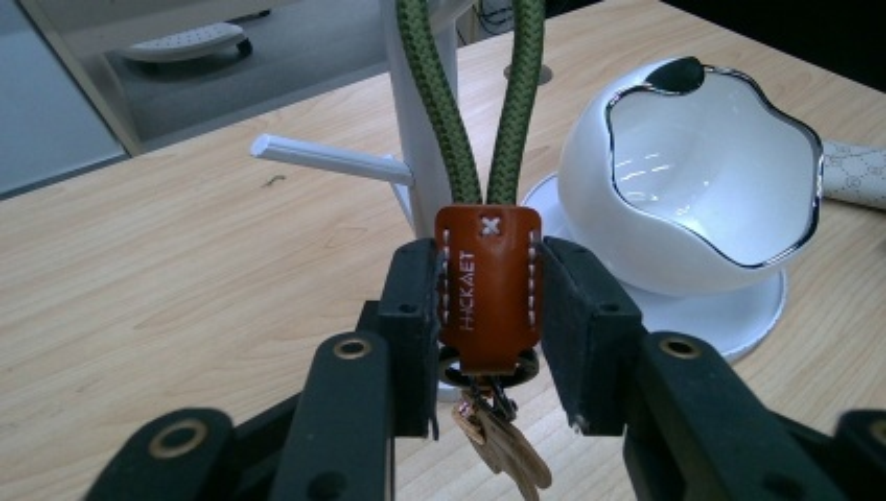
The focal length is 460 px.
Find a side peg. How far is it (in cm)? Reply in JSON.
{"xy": [329, 159], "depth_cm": 13.6}
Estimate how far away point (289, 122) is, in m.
0.414
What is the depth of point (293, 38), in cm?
182.3
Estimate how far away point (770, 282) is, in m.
0.272
